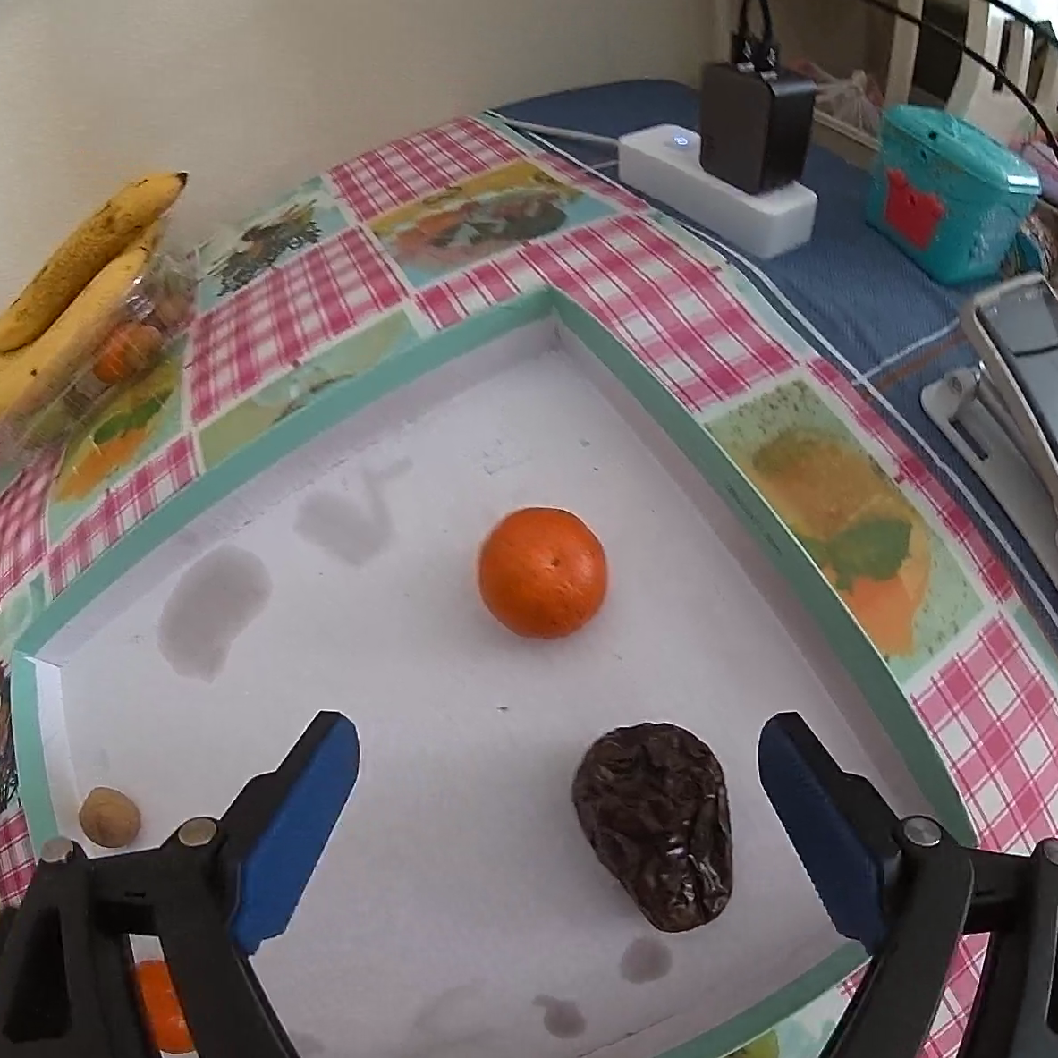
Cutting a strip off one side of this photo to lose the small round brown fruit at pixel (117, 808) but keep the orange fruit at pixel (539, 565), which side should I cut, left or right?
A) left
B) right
A)
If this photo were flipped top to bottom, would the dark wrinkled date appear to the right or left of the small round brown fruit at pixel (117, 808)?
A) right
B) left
A)
